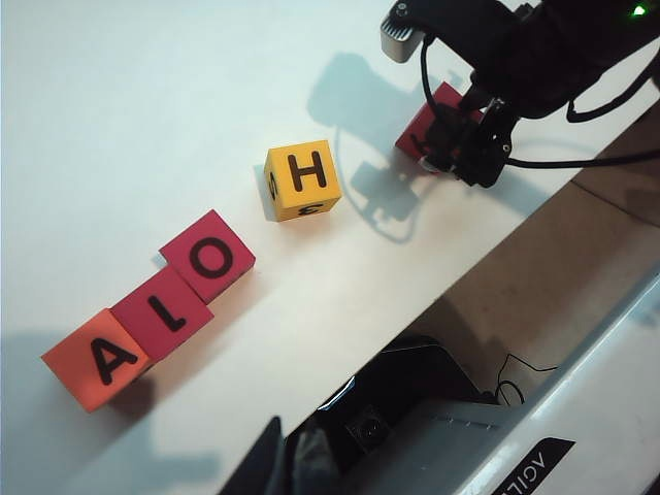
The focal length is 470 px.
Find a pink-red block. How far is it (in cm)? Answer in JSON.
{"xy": [207, 253], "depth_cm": 35.2}
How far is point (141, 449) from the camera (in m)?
0.367
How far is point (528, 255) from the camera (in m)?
1.357
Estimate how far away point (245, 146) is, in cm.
42.6
